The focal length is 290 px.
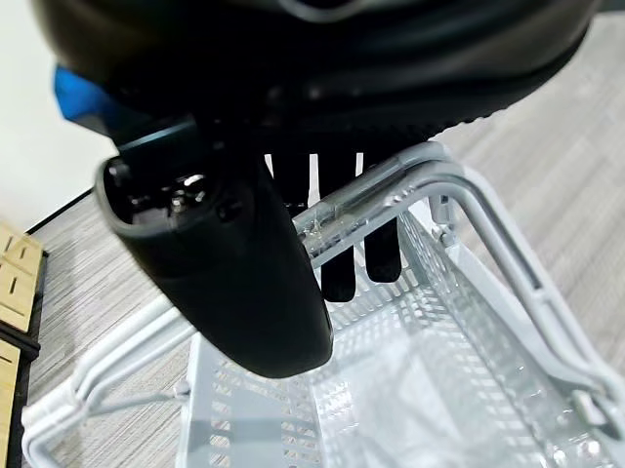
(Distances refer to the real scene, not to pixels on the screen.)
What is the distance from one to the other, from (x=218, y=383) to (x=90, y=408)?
4.52 inches

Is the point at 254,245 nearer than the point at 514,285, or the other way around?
the point at 254,245

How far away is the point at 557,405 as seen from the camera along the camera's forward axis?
0.502 ft

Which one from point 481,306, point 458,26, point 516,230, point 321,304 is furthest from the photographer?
point 481,306

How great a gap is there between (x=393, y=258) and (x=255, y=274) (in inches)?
3.19

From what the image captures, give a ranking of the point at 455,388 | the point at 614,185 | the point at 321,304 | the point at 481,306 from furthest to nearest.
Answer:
1. the point at 614,185
2. the point at 455,388
3. the point at 481,306
4. the point at 321,304

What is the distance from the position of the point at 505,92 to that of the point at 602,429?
156mm

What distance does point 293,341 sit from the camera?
0.267ft

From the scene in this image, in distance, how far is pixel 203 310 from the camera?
0.214 feet

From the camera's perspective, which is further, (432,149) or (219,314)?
(432,149)

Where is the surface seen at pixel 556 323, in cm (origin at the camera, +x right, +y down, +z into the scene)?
(10.6, 3.4, 12.6)

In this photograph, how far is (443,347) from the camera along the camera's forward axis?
1.021ft

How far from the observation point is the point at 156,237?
5.1 centimetres

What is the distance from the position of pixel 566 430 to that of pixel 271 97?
0.217 m

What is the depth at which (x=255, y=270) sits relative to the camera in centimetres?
6.2

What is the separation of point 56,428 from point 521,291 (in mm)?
226

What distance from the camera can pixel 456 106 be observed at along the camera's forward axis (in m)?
0.063

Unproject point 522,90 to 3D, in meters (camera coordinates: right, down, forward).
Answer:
(0.047, -0.034, 0.065)

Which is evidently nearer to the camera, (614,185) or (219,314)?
(219,314)

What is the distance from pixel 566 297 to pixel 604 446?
2.052 feet

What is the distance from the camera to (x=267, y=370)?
8.7 centimetres

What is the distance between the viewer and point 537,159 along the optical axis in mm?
924

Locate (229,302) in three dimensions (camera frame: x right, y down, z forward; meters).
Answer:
(-0.018, 0.013, 0.065)
